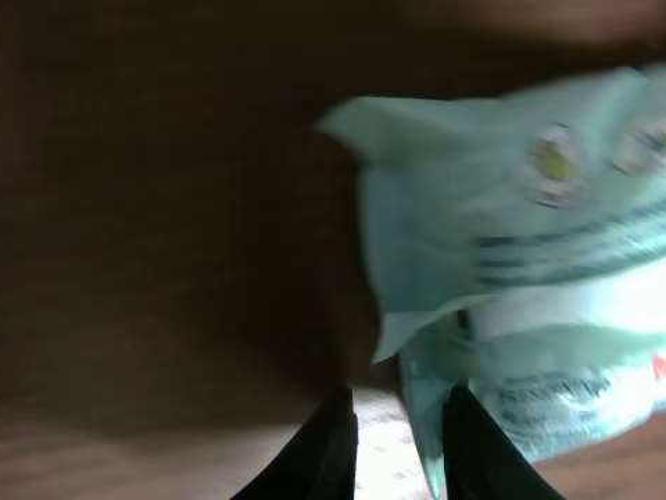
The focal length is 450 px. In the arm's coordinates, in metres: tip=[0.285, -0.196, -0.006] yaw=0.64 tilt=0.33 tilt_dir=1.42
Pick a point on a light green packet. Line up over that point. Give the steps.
Light green packet: at (550, 185)
Going straight down, the gripper lands at: (384, 397)
Error right in the image ~ 0.027 m
Error up in the image ~ 0.047 m
Image right, in the arm's axes = (cos(yaw), sin(yaw)) = (cos(0.64), sin(0.64)) = (0.802, 0.597)
Image up, in the arm's axes = (-sin(yaw), cos(yaw)) = (-0.597, 0.802)
Move = error right * image right + error up * image up = 0.027 * (0.802, 0.597) + 0.047 * (-0.597, 0.802) = (-0.006, 0.054) m
Target = tip + move = (0.285, -0.196) + (-0.006, 0.054) = (0.279, -0.142) m
Distance to move = sqrt((-0.006)**2 + 0.054**2) = 0.054 m
Lined up to begin with (within 0.02 m)? 0.054 >= 0.02, so no
